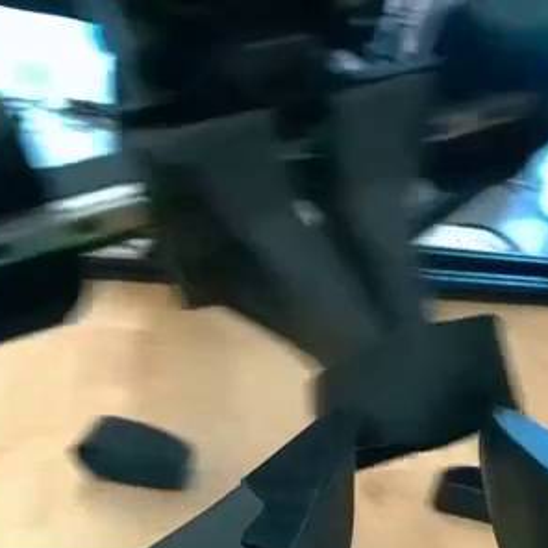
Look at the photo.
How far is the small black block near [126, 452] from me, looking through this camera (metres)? 0.290 metres
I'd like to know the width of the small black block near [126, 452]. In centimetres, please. 2.9 centimetres
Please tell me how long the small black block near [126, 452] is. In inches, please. 2.1 inches
